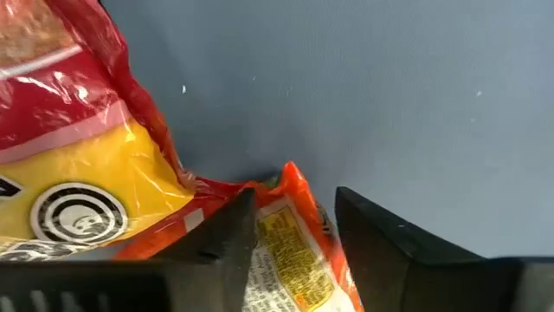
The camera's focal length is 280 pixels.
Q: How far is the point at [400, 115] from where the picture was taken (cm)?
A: approximately 10.7 centimetres
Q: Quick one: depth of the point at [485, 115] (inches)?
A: approximately 4.3 inches
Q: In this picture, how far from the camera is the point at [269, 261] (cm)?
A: approximately 8.8 centimetres
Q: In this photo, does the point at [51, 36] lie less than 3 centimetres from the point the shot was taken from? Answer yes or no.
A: no
